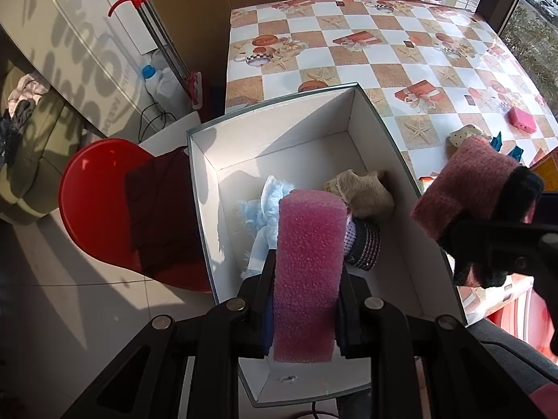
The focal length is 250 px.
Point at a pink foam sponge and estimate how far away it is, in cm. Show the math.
Location: (312, 226)
Edges: (274, 274), (340, 278)
Span in the image = √((340 - 274)² + (278 - 274)²) = 66 px
Real span ≈ 2.3 cm
Distance from the camera = focal length × real span / span in the image = 250 × 2.3 / 66 = 8.7 cm
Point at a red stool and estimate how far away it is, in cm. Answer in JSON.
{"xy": [93, 208], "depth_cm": 43.2}
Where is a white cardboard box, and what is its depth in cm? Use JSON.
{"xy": [303, 138], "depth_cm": 33.7}
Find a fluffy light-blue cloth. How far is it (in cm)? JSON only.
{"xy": [259, 213], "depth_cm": 27.0}
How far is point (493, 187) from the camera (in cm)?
8.1
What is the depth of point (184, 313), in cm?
77.8
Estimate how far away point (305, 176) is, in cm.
33.0
